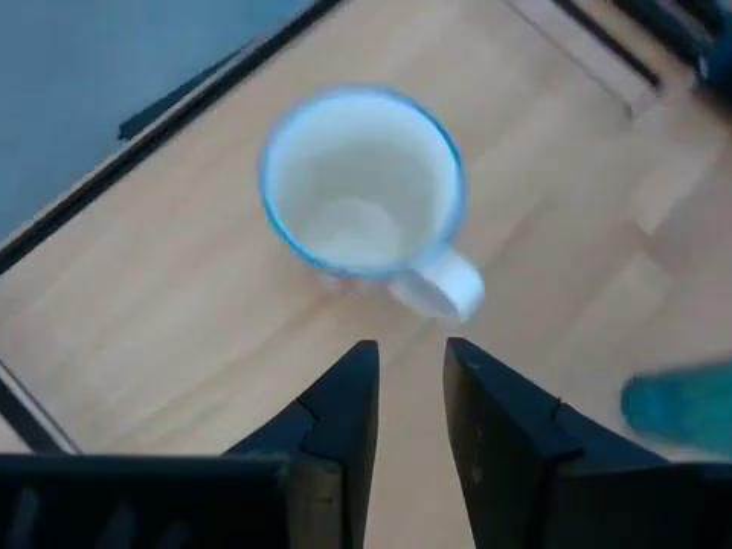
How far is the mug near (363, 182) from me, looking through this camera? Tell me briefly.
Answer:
About 225 mm from the camera.
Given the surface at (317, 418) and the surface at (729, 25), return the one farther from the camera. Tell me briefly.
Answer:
That's the surface at (729, 25).
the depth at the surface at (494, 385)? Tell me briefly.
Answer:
Approximately 81 mm.
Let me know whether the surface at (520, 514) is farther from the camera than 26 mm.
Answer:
yes
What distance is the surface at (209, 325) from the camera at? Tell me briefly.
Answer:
The camera is 296 mm from the surface at (209, 325).
